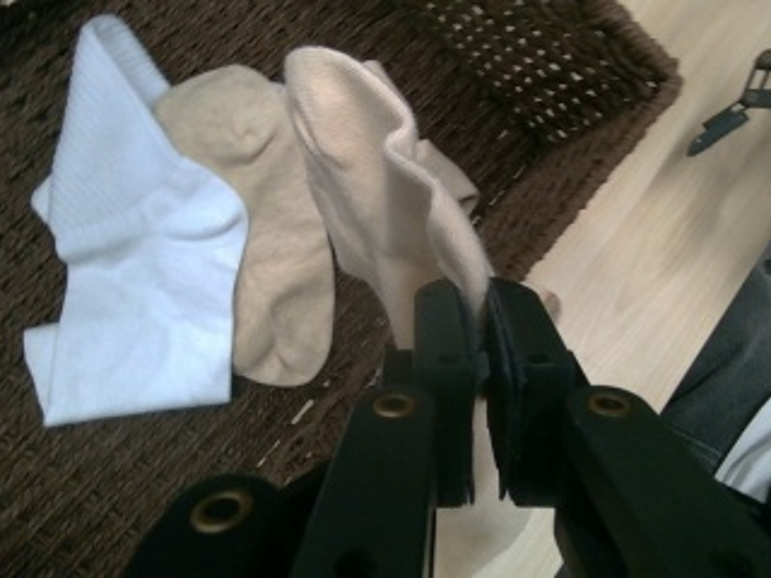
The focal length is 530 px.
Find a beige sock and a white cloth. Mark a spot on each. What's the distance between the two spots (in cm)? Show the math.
Beige sock: pixel (220, 114), depth ~ 25.0 cm
White cloth: pixel (143, 215), depth ~ 25.4 cm
Gap across the image ~ 6.2 cm
Depth gap = 25.4 - 25.0 = 0.4 cm
Straight-line distance = sqrt(gap across the image**2 + depth gap**2) = sqrt(6.2**2 + 0.4**2) = 6.2 cm
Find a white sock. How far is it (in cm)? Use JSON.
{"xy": [398, 225], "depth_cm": 12.6}
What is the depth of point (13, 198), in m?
0.254
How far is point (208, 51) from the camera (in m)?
0.285
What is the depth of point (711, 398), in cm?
46.3
